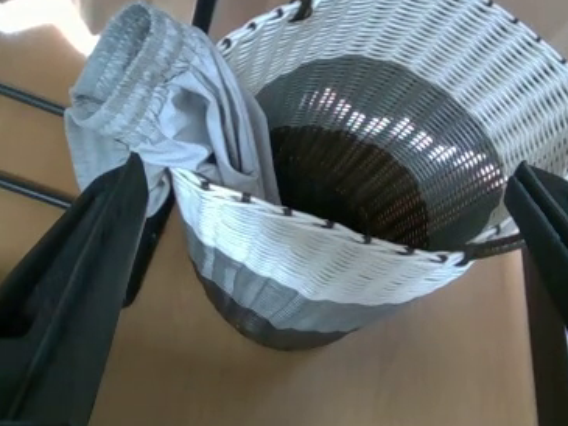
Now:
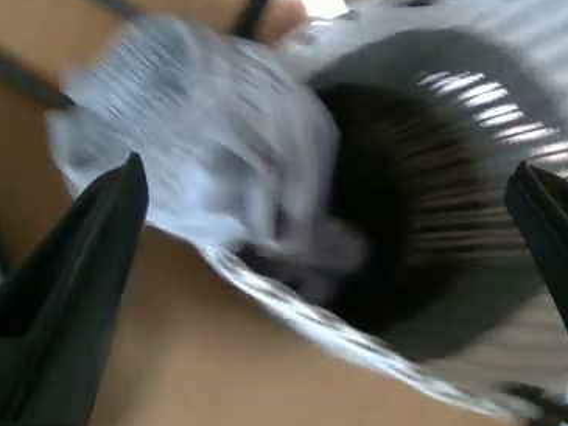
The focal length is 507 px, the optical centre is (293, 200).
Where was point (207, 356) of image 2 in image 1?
[215, 392]
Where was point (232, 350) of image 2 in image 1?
[237, 382]
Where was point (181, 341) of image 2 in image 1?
[187, 381]
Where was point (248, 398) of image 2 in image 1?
out of view
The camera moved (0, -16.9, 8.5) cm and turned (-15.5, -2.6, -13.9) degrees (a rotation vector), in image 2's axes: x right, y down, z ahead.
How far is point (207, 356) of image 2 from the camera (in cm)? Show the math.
Match in image 1: (215, 392)
Lens distortion: small
With the camera's turn undone = (215, 392) rotated by (15.5, 2.6, 13.9) degrees = (217, 227)
Parallax in y = 227 − 356 = -129 px
Pixels from centre = 227 − 200 = 27 px
Depth = (focal length × move down − pixels from centre × move ahead) / parallax = (507 × (-16.9) − 27 × 8.5) / (-129) = (-8568.3 − 229.5) / (-129) = -8797.8 / (-129) = 68.2 cm
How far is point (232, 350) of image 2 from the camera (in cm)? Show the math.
Match in image 1: (237, 382)
Lens distortion: small
With the camera's turn undone = (237, 382) rotated by (15.5, 2.6, 13.9) degrees = (239, 224)
Parallax in y = 224 − 350 = -126 px
Pixels from centre = 224 − 200 = 24 px
Depth = (focal length × move down − pixels from centre × move ahead) / parallax = (507 × (-16.9) − 24 × 8.5) / (-126) = (-8568.3 − 204) / (-126) = -8772.3 / (-126) = 69.6 cm
